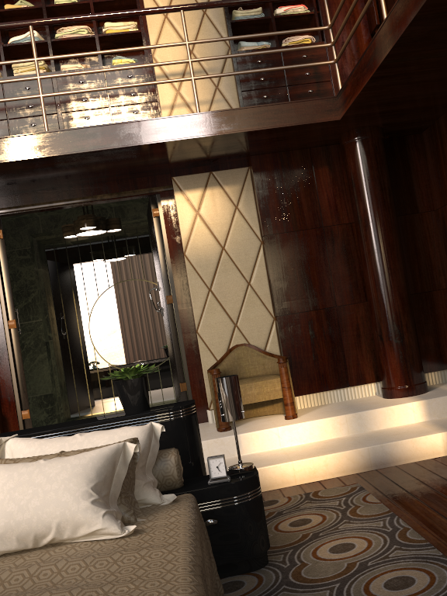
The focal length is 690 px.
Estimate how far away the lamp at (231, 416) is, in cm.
283.0
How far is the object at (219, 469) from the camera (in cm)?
269.0
